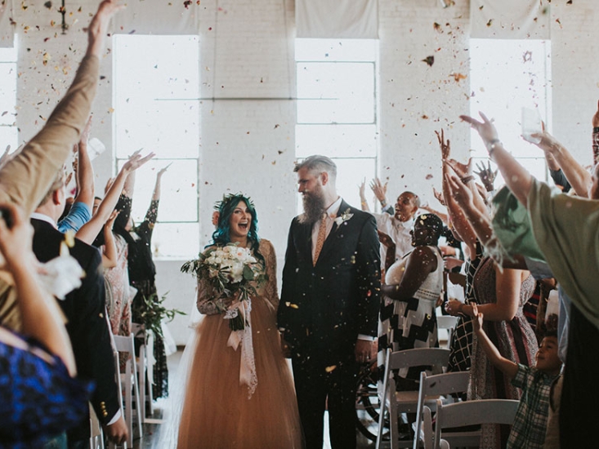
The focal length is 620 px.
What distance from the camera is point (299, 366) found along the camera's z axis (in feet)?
12.5

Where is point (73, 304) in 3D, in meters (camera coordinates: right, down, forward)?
(-0.60, 0.21, 1.64)

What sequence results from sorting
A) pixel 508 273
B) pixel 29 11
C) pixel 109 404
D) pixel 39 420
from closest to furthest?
pixel 39 420
pixel 109 404
pixel 508 273
pixel 29 11

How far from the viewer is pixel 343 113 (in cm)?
916

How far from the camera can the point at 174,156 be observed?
29.0 feet

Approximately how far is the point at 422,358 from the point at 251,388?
109 cm

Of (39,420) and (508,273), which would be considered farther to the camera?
(508,273)

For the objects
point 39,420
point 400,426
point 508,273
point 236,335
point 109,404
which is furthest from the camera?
point 400,426

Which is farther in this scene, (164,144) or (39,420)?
(164,144)

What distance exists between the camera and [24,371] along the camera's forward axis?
119 centimetres

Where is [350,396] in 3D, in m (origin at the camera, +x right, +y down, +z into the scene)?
(0.31, 1.05, 3.80)

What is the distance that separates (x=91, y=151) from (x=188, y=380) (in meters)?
2.37

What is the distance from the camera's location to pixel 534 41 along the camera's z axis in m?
9.13

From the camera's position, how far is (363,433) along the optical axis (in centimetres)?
499

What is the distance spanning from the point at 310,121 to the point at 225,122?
1.23 metres

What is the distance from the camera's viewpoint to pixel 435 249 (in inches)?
167

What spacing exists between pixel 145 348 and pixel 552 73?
7.13 meters

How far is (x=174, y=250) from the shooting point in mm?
8966

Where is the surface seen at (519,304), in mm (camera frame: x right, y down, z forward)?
(1153, 422, 3275)

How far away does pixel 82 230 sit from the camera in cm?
214

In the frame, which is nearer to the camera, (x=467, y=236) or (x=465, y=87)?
(x=467, y=236)

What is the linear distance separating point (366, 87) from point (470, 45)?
160 cm

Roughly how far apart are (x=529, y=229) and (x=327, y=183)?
7.29 ft
